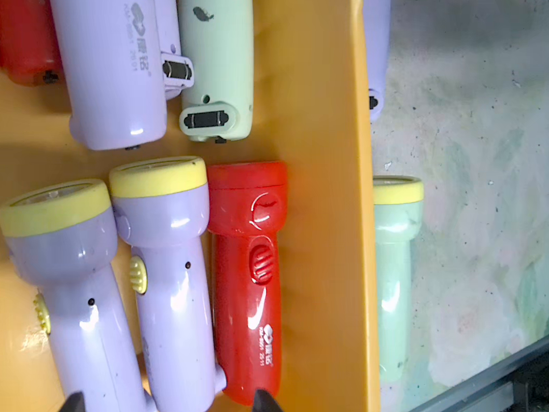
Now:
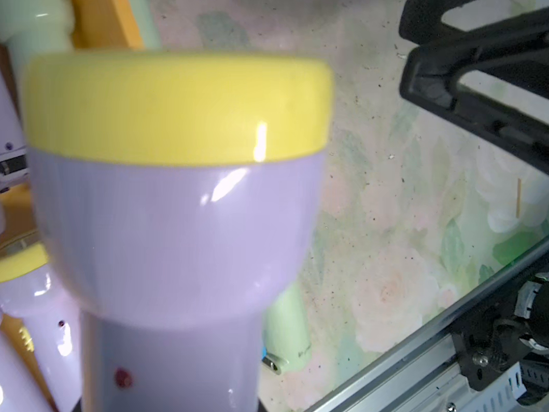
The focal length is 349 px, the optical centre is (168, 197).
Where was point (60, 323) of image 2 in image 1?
[186, 264]
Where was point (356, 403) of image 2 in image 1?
out of view
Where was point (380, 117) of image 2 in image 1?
[488, 138]
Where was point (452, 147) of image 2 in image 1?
[543, 188]
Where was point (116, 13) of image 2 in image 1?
out of view
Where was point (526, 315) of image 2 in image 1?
out of view
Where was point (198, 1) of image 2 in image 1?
out of view
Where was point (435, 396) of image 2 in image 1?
out of view
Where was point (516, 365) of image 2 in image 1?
out of view
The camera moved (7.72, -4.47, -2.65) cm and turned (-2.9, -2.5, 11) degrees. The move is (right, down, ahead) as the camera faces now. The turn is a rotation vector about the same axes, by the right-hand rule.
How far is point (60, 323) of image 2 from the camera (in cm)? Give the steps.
Match in image 1: (186, 264)
Lens distortion: small, but non-square pixels can throw off triangulation
Depth ≈ 18.5 cm
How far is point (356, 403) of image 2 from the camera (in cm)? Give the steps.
Match in image 1: out of view, so can't triangulate
Depth ≈ 30.4 cm
